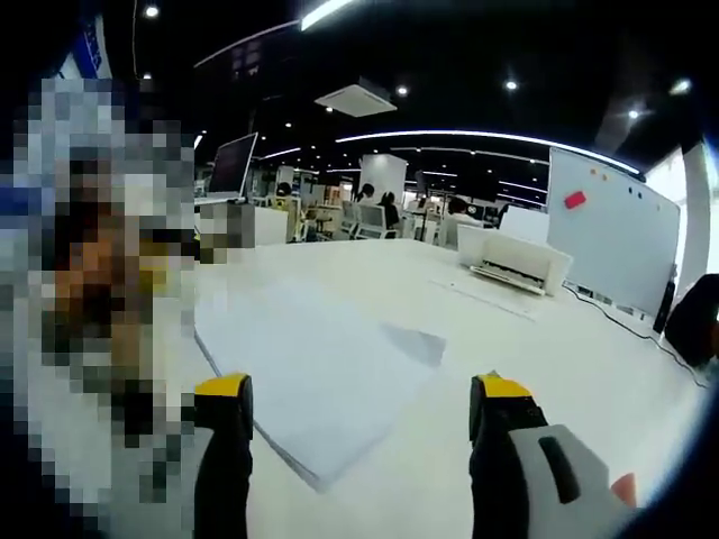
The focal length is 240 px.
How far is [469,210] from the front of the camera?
9.548 ft

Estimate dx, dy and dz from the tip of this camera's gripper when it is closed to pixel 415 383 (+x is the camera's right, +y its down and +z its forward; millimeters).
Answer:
(43, 55, 86)

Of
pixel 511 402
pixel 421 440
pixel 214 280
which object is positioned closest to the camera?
pixel 511 402

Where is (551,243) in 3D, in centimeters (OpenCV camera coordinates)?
(85.1, -13.5, 80.1)

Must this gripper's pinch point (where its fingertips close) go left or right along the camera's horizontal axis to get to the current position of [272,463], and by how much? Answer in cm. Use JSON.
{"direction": "left", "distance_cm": 7.0}

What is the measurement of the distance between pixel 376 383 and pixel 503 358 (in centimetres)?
18.6

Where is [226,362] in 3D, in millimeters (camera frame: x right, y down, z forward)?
(-135, 90, 198)

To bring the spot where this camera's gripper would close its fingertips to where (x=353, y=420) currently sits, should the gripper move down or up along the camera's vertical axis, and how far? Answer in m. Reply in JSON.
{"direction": "down", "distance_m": 0.062}

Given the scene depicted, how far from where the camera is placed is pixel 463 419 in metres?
0.167

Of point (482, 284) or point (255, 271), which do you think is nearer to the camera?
point (255, 271)

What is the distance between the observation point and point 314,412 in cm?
16.4

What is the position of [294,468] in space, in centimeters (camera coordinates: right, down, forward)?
(-4.3, 12.9, 11.1)

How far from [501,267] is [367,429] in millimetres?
762

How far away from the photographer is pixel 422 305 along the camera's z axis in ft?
1.361

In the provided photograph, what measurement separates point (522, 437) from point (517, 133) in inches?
185.17

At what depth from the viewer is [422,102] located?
3042 millimetres

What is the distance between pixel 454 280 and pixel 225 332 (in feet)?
1.827

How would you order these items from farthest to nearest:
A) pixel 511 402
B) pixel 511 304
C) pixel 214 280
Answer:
pixel 511 304
pixel 214 280
pixel 511 402

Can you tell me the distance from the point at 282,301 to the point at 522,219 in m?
1.003

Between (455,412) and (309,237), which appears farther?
(309,237)

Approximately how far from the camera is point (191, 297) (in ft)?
1.013

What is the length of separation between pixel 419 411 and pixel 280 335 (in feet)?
0.589

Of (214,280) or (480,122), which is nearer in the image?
(214,280)

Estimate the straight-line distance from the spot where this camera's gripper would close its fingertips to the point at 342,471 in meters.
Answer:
0.080

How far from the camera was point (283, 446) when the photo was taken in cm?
12.6

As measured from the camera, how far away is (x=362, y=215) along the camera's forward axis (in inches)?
137.85

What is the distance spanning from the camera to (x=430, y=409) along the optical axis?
180 mm
